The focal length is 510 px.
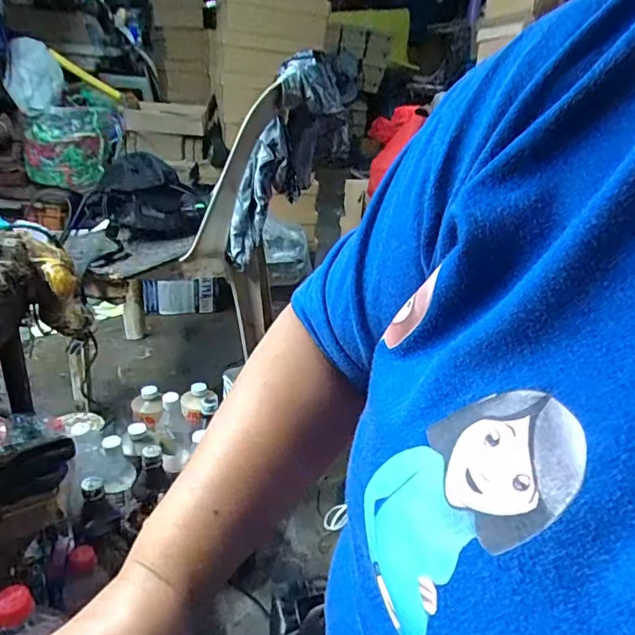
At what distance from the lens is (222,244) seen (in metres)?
1.01

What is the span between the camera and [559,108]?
0.17 metres

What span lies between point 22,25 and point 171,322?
4.070 ft

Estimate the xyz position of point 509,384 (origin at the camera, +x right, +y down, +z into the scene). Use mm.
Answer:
(61, 21, 161)

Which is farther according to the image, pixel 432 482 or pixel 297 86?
pixel 297 86

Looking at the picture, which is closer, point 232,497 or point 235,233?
point 232,497

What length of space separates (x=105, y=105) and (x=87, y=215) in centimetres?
83.1

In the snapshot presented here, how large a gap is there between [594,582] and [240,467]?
19.8 centimetres

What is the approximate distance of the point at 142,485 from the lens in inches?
31.60

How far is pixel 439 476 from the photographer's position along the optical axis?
0.512ft

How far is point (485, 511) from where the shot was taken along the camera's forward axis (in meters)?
0.14

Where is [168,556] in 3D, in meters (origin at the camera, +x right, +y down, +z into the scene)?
(-0.077, 0.124, 0.263)

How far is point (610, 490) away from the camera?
13.2 cm

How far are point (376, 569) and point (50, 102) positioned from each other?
6.138ft

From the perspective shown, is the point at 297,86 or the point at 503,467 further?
the point at 297,86

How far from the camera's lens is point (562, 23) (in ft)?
0.62

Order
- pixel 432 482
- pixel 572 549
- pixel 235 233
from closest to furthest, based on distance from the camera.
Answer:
pixel 572 549 → pixel 432 482 → pixel 235 233

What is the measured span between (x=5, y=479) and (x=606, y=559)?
1.854ft

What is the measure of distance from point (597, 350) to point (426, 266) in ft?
0.28

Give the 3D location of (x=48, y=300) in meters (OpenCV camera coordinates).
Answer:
(-0.280, -0.018, 0.528)

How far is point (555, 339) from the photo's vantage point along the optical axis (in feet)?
0.52

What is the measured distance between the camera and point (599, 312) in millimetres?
153

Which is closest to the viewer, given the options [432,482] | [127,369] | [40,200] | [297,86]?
[432,482]
